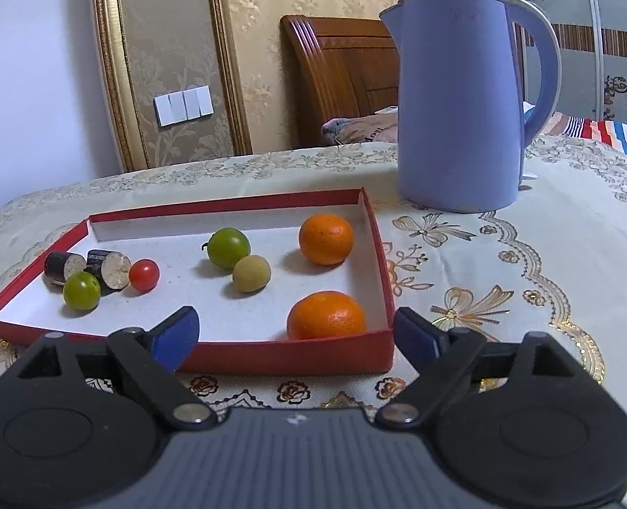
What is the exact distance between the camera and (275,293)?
26.1cm

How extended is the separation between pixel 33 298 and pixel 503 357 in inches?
14.51

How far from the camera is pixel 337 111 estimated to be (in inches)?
46.50

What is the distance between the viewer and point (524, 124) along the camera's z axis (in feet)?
1.122

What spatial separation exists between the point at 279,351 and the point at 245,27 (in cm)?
117.2

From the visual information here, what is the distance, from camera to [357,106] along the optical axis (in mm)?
1248

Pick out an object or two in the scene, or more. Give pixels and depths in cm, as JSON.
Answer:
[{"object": "red-walled tray", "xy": [287, 359], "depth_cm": 18.2}, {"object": "blue electric kettle", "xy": [461, 100], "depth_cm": 30.3}]

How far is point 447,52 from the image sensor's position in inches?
11.31

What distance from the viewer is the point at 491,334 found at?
0.198 metres

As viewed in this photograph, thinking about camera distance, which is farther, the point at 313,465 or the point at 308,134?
the point at 308,134

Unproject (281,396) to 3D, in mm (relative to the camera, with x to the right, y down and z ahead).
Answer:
(-17, 78, 183)

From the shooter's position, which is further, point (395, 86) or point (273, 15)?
point (395, 86)

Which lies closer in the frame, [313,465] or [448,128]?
[313,465]

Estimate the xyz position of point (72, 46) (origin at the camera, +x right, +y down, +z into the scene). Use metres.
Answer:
(-0.696, -0.589, 0.714)

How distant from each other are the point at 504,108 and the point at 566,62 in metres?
3.369

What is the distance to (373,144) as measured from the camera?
611 mm

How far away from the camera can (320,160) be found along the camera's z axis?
1.832 ft

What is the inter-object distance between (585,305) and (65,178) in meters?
1.158
